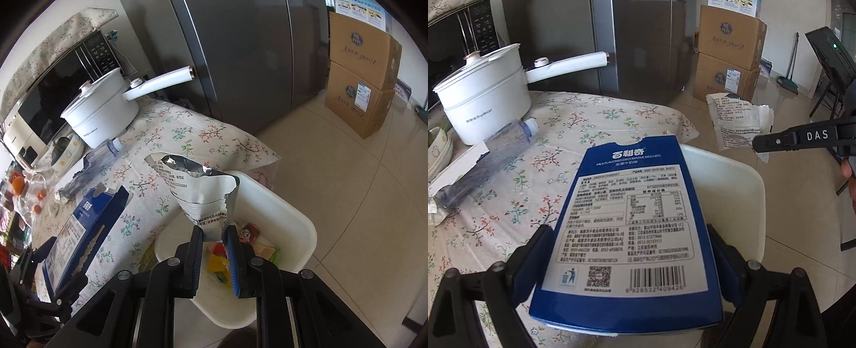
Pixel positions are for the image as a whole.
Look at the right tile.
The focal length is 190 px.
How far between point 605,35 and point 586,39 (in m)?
0.071

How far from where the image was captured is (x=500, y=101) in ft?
0.907

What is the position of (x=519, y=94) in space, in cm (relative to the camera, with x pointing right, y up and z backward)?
(-26.4, 17.7, -32.2)

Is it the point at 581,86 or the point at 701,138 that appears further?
the point at 701,138

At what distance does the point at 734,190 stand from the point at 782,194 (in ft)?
1.483

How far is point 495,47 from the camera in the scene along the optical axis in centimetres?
33.7

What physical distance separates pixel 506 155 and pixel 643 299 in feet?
1.033

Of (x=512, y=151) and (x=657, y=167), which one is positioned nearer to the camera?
(x=657, y=167)

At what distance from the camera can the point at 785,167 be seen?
0.725 m

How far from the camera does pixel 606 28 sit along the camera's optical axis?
37.7 cm

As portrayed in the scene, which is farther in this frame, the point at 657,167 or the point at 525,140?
the point at 525,140

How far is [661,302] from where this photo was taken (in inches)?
2.54

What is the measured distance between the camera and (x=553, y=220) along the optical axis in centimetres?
20.8

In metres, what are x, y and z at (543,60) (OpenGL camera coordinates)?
(-0.216, 0.260, -0.326)

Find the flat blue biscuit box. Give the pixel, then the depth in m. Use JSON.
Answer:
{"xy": [630, 224], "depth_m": 0.100}

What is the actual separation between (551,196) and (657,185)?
0.563ft

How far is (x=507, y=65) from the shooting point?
0.837ft

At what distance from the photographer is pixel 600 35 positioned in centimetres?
40.0
